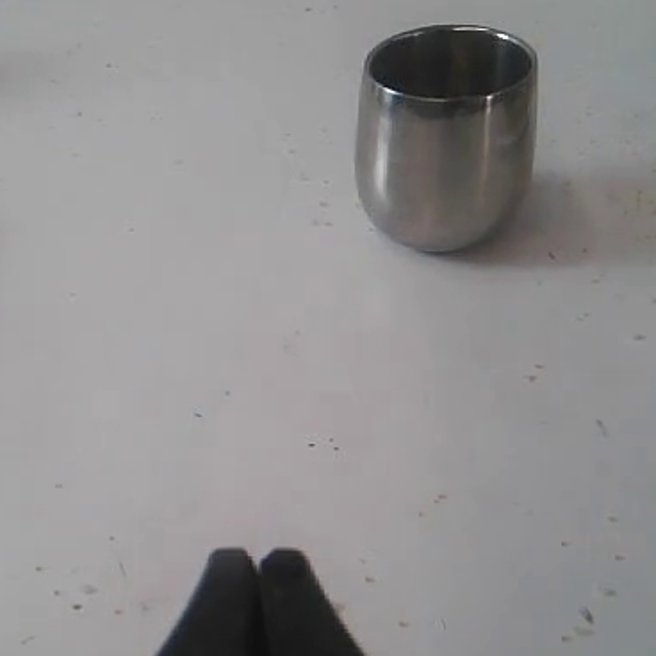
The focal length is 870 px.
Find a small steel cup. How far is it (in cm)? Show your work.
Pixel: (448, 102)
Edges: (359, 131), (533, 145)
Size in the image = sqrt((533 - 359)**2 + (145 - 131)**2) = 175 px
Real size ~ 6.8 cm
Distance from the camera = focal length * real size / size in the image = 870 * 6.8 / 175 = 33.8 cm
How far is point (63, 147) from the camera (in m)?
0.482
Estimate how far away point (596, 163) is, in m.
0.423
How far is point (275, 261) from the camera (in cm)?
38.6
